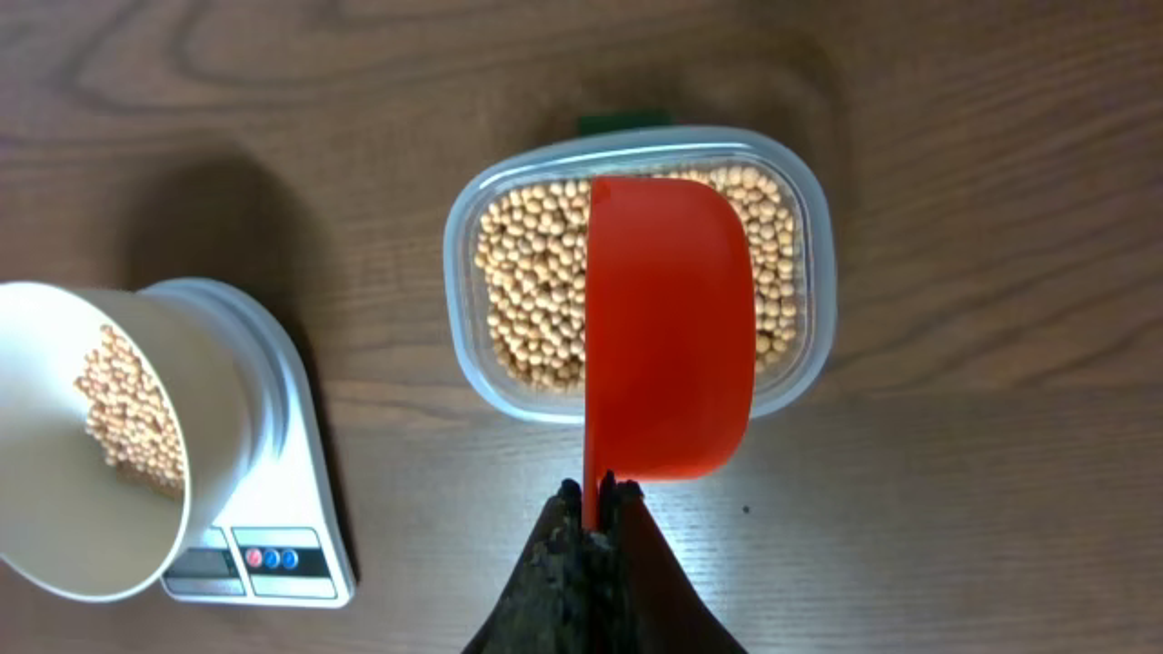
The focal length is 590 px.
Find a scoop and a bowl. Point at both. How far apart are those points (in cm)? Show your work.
Scoop: at (667, 264), depth ≈ 9.8 cm
Bowl: at (664, 148), depth ≈ 23.1 cm
Offset in the image plane ≈ 6.2 cm
Depth offset = 23.1 - 9.8 = 13.3 cm
Total distance = √(offset in the image plane² + depth offset²) = √(6.2² + 13.3²) = 14.7 cm
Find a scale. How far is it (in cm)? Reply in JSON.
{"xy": [264, 560], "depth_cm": 38.2}
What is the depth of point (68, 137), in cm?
38.7
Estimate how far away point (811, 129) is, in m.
0.281
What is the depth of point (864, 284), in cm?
28.6
